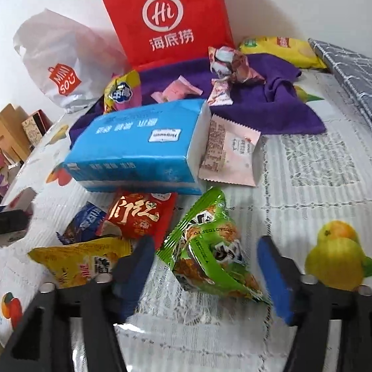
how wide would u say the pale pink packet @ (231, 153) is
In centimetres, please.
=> 4.3 centimetres.
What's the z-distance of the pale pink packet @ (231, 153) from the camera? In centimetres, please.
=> 18.1 centimetres.
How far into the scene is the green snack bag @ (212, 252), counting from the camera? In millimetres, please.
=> 104 millimetres.
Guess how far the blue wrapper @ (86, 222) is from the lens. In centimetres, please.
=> 17.5 centimetres.
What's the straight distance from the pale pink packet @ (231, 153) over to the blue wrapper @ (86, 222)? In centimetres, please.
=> 15.5 centimetres.
